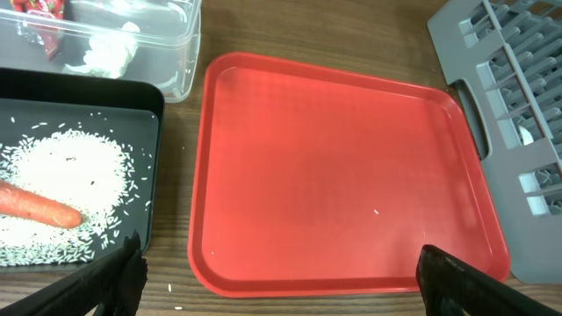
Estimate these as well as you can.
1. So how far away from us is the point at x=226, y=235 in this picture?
30.0 centimetres
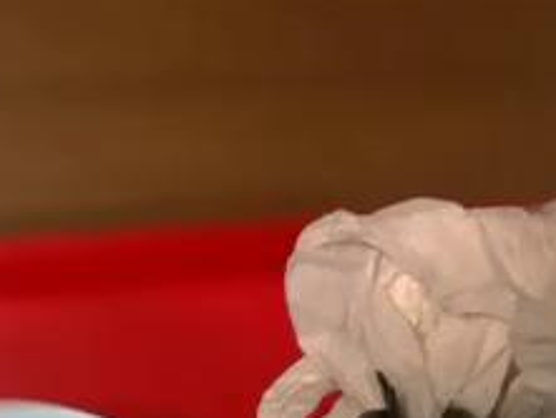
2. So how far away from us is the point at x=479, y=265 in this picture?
9.5 centimetres
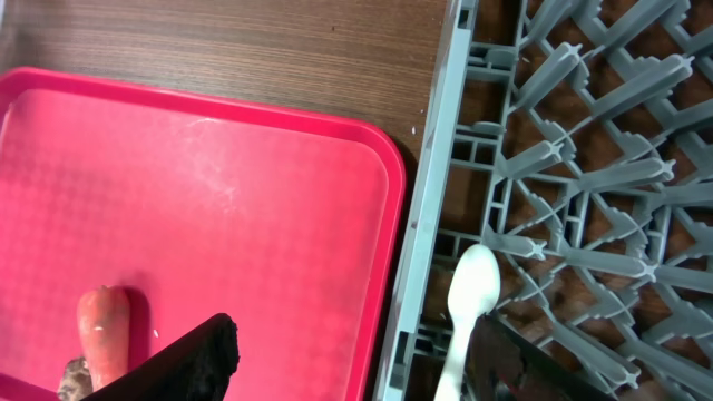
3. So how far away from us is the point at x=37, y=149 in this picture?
34.1 centimetres
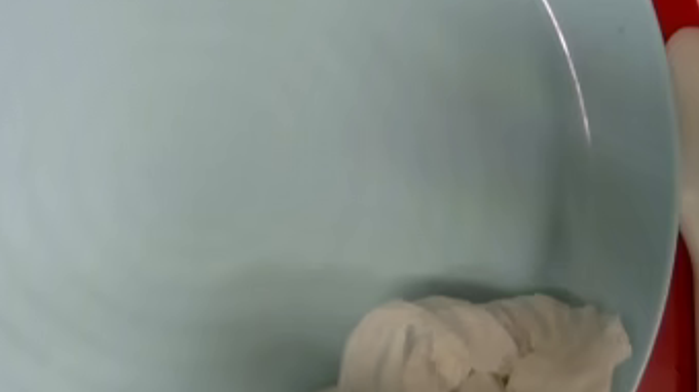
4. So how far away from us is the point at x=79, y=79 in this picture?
12.8 centimetres
